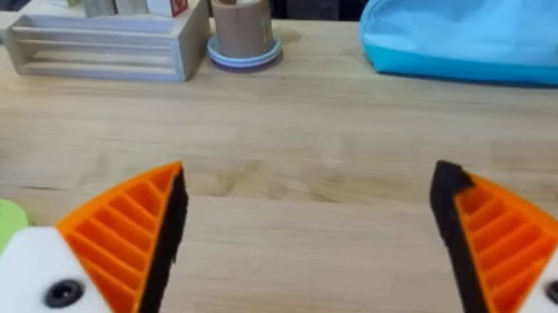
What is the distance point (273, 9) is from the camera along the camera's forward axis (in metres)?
2.733

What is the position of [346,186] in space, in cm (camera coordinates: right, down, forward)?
(5.4, 2.4, 41.4)

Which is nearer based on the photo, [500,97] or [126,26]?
[500,97]

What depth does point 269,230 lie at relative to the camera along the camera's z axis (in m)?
0.381

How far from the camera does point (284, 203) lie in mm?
401

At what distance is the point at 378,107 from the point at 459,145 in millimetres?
86

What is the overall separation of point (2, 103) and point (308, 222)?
336 mm

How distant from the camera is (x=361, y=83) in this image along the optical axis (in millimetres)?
529

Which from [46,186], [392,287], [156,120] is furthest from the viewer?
[156,120]

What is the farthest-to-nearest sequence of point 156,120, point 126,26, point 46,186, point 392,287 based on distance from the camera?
1. point 126,26
2. point 156,120
3. point 46,186
4. point 392,287

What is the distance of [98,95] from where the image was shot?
0.527 metres

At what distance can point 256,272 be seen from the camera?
35.3 cm

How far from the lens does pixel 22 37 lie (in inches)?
21.46

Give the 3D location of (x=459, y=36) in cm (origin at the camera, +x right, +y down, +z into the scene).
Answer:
(17.8, -11.9, 50.7)

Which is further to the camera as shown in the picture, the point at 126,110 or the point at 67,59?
the point at 67,59

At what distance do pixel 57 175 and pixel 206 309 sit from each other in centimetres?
18.8

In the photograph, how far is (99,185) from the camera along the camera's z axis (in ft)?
1.389

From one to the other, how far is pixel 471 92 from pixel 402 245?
0.720 ft

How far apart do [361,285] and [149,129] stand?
0.245 meters

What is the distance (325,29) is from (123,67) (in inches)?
9.32

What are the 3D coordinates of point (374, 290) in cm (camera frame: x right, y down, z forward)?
(6.2, 8.7, 33.7)

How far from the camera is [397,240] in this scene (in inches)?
14.52
